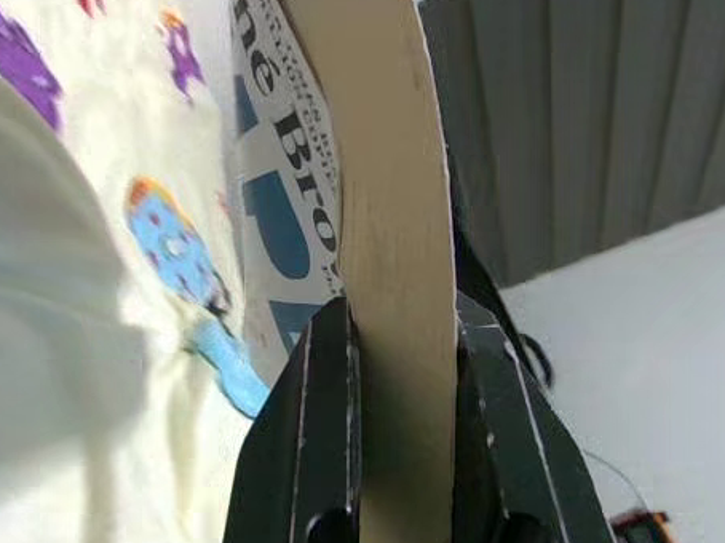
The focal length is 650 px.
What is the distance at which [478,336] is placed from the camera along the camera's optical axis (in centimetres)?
8.2

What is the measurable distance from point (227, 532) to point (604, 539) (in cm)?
3.7

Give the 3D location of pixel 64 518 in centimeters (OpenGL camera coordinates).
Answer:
(-11.6, -9.5, -25.7)

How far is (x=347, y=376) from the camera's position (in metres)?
0.08

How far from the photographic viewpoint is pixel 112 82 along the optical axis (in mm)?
608

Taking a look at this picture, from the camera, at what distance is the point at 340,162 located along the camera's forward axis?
97 millimetres

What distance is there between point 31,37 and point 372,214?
1.547 ft

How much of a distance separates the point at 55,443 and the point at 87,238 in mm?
110

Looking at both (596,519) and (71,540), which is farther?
(71,540)

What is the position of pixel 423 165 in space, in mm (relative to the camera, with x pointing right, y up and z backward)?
(7, 13, -79)

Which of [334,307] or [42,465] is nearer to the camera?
[334,307]

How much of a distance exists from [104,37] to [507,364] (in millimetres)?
651

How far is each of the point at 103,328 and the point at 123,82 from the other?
0.40m

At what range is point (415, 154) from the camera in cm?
8.0

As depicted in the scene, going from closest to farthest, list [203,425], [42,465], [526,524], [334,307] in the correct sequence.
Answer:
1. [526,524]
2. [334,307]
3. [42,465]
4. [203,425]

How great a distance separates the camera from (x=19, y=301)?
0.28 meters

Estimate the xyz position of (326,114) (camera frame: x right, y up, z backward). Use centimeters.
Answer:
(-0.6, 2.5, -10.1)

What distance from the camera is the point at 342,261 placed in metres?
0.10

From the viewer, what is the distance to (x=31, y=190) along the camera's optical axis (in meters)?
0.30

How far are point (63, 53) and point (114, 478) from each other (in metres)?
0.37

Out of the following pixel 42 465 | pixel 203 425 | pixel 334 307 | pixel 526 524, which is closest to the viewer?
pixel 526 524

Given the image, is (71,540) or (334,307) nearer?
(334,307)

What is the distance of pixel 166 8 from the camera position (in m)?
0.83
